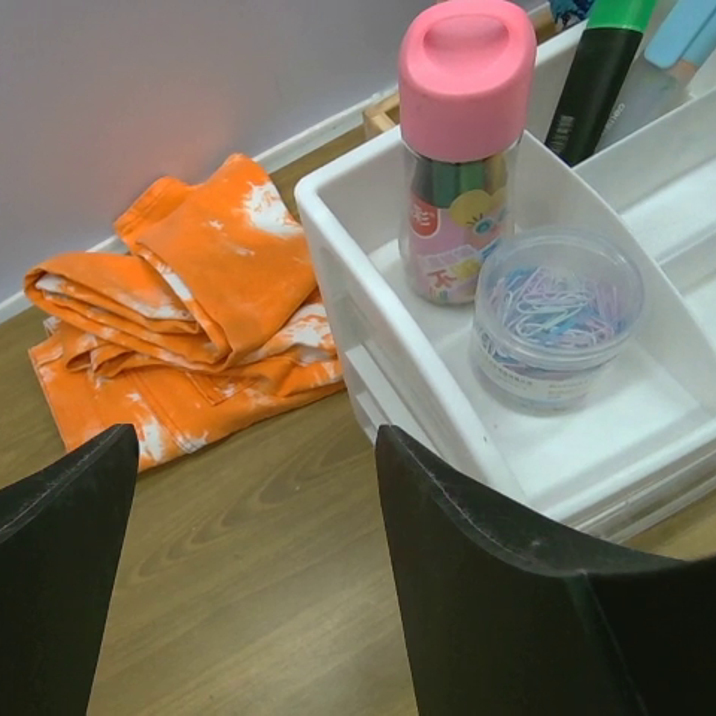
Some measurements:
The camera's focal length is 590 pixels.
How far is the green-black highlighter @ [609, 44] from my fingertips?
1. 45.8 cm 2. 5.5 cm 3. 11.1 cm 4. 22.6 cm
4
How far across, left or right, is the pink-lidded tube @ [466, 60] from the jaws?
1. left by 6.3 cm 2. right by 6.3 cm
2
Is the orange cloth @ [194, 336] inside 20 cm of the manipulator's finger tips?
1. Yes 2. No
2
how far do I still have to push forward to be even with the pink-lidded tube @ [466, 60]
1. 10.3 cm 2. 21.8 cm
1
